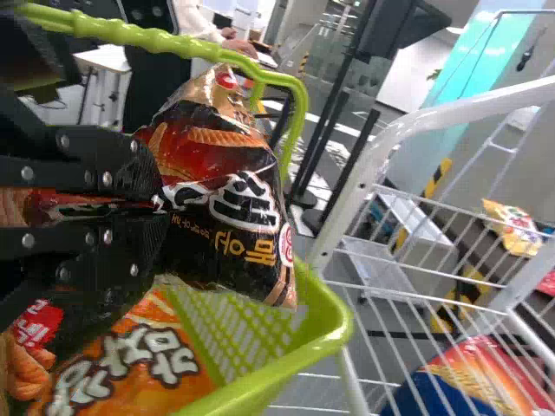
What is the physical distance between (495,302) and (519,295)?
28mm

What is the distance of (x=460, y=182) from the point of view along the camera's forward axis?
5.470 ft

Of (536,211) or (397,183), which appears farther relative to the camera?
(397,183)

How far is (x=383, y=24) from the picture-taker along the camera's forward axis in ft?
5.856

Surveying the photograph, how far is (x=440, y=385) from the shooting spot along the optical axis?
1.035 feet

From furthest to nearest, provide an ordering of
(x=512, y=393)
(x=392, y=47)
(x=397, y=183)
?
(x=397, y=183)
(x=392, y=47)
(x=512, y=393)

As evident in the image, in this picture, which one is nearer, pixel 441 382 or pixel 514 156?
pixel 441 382

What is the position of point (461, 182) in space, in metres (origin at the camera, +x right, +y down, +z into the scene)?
(0.881, -0.115, 1.660)

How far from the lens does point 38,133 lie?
0.105 metres

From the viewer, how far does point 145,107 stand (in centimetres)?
151.7

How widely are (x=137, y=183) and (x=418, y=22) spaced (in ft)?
6.786

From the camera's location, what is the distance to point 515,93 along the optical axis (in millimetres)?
257

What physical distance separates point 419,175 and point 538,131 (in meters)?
0.868

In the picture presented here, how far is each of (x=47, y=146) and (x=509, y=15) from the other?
2274mm

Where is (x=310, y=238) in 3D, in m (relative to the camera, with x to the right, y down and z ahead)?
(0.198, 0.221, 2.307)

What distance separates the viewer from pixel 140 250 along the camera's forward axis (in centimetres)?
15.6

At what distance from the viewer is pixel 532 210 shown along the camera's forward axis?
1525mm
